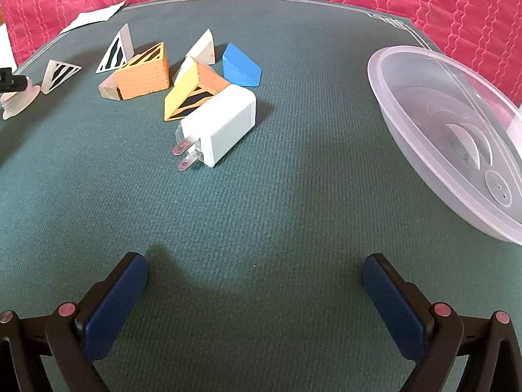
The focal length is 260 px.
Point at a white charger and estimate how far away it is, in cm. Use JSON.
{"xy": [208, 132], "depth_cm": 12.9}
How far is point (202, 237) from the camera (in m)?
0.12
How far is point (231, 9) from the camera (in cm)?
34.7
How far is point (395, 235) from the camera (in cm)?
12.1
